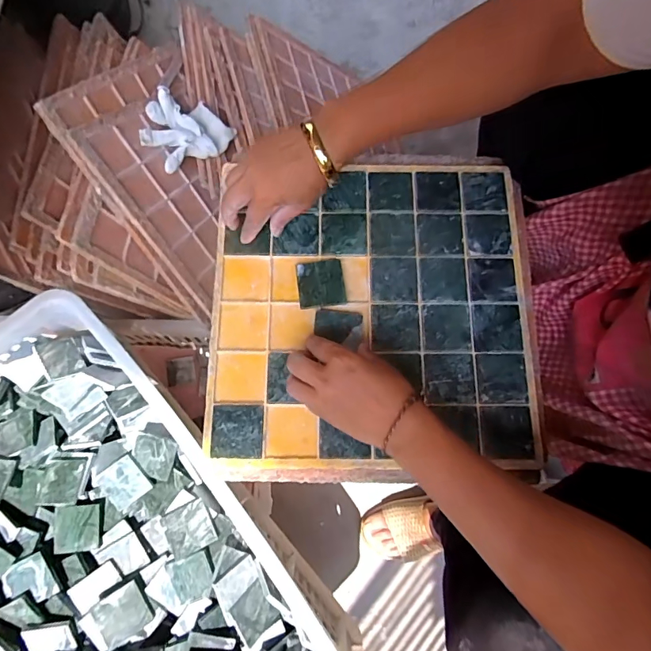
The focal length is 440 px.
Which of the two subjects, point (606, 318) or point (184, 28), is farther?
point (184, 28)

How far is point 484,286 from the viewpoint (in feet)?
1.52

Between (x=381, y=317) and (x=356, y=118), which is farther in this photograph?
(x=381, y=317)

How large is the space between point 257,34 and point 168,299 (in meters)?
0.44

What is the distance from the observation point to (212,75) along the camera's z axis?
66.1 cm

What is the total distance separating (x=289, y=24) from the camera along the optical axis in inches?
39.26

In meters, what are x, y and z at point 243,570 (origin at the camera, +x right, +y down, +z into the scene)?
(-0.090, 0.270, 0.486)

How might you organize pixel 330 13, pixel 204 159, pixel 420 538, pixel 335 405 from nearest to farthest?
pixel 335 405, pixel 204 159, pixel 420 538, pixel 330 13

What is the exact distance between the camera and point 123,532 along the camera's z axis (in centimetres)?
50.6

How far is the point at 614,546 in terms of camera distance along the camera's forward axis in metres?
0.28

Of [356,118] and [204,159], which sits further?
[204,159]

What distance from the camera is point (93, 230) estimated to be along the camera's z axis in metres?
0.52

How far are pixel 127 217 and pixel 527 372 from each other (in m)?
0.49

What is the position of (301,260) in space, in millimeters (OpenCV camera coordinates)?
(-26, -69, 468)

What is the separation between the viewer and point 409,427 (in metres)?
0.34

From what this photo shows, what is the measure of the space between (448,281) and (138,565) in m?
0.47

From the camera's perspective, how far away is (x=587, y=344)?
46.2cm

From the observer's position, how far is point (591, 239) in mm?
456

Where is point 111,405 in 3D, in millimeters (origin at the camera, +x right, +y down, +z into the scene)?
(-267, 100, 550)

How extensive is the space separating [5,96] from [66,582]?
57.2 centimetres

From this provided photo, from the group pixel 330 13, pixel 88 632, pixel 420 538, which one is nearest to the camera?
pixel 88 632

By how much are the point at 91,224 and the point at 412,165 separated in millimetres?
380

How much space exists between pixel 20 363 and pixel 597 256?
2.220 feet
